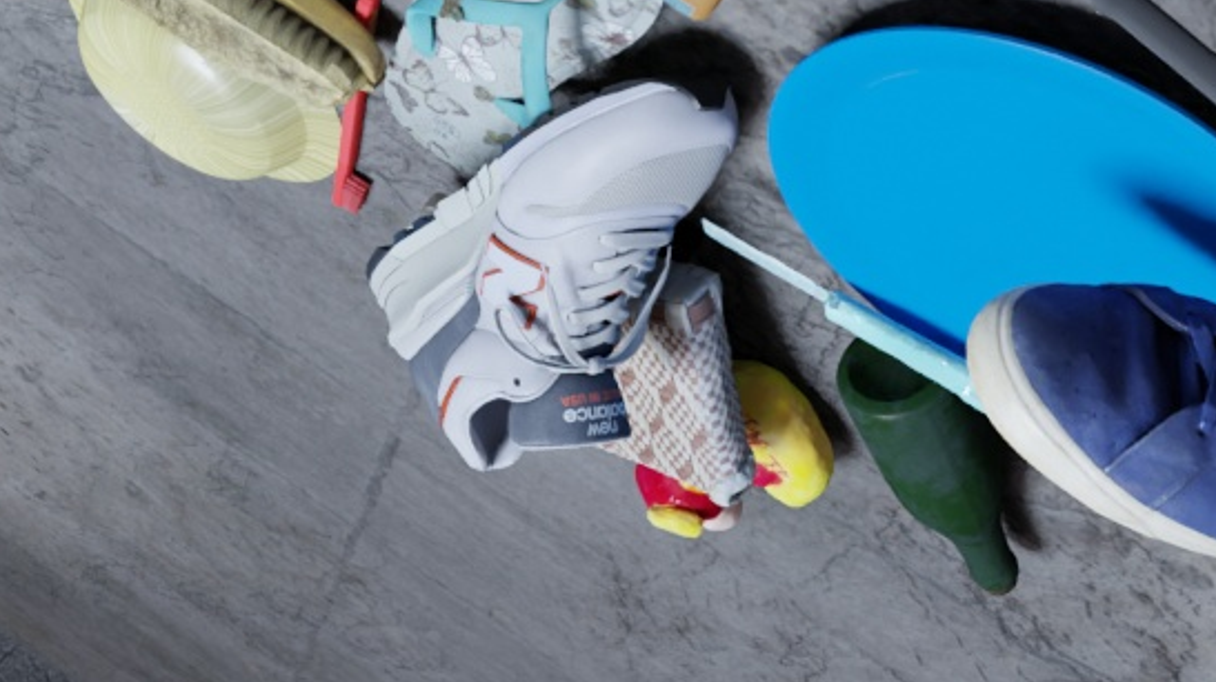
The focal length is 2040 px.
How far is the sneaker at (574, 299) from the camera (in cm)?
88.2
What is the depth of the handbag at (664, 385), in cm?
99.6
